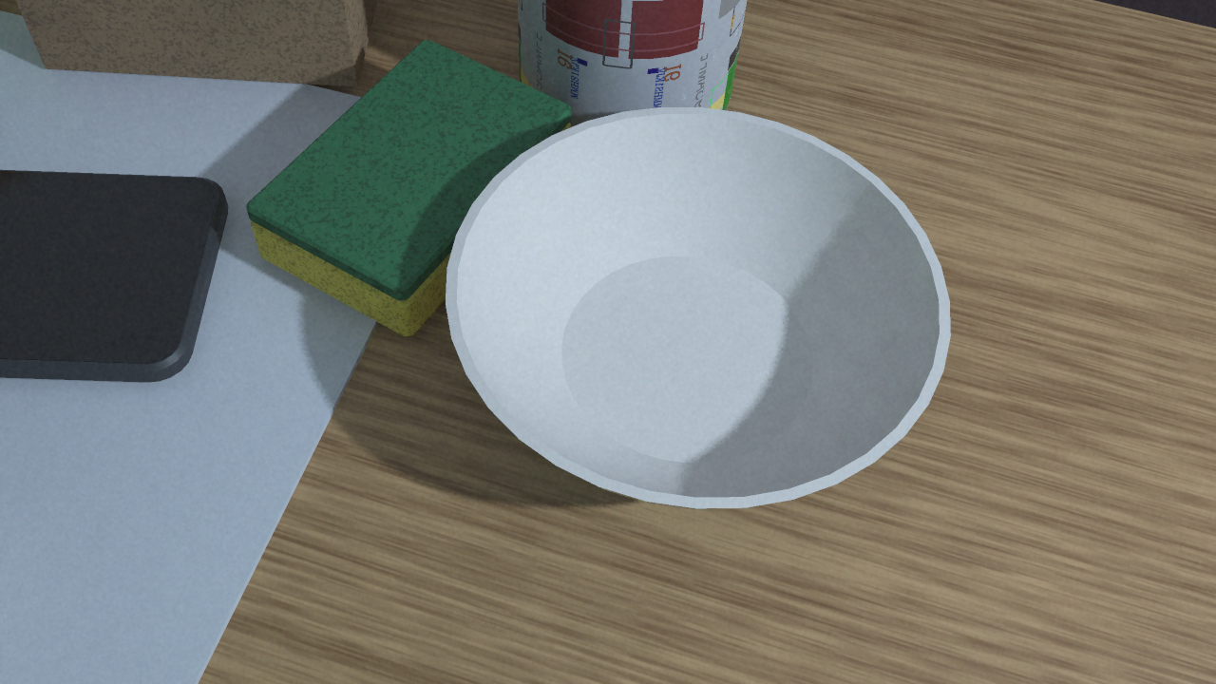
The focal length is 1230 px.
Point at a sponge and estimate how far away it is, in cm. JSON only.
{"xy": [399, 182], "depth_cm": 36.7}
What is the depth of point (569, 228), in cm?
37.3
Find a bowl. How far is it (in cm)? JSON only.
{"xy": [697, 308], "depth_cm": 37.2}
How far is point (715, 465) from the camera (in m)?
0.339
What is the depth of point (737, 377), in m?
0.358
